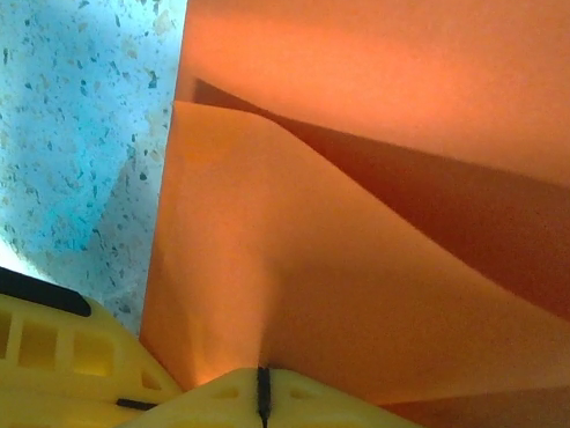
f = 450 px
the camera and the sheet at pixel (375, 93) less than 1 inch apart?
A: Yes B: No
B: No

How far is the sheet at pixel (375, 93) from pixel (142, 309) in inches? Roughly is fine.
3 inches

Where along the depth axis is pixel (37, 167), counting from the camera?
A: 5 inches B: 3 inches
A: 5 inches

Give me the depth of pixel (142, 309).
A: 10 inches B: 1 inch C: 4 inches D: 2 inches
C: 4 inches

Work out how far pixel (87, 186) is from the camera's viewpoint.
A: 7 inches B: 11 inches C: 4 inches
C: 4 inches

Along the viewing direction, how far away is pixel (224, 361)?
A: 8 inches B: 4 inches
B: 4 inches

For this image, determine the depth of pixel (346, 186).
A: 4 inches B: 3 inches
B: 3 inches

